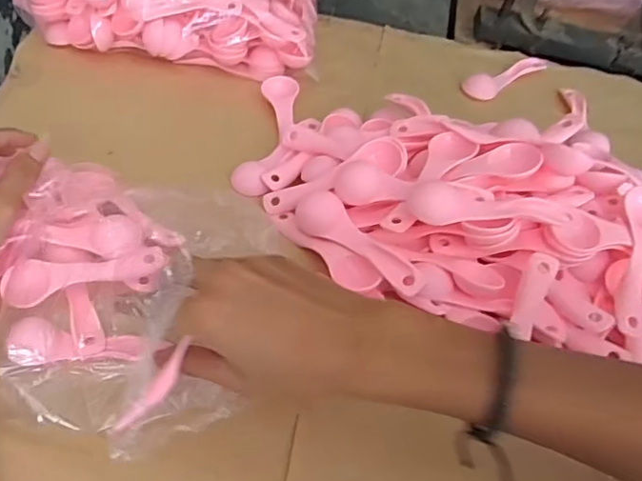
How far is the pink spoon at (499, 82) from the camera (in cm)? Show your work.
Edge pixels: (462, 93), (547, 65)
Physical size across the line of sight: about 9.6 cm
Apparent size = sqrt((547 - 462)^2 + (93 - 65)^2) = 89 px
Focal length: about 550 px
Depth = focal length * physical size / apparent size = 550 * 9.6 / 89 = 59.3 cm
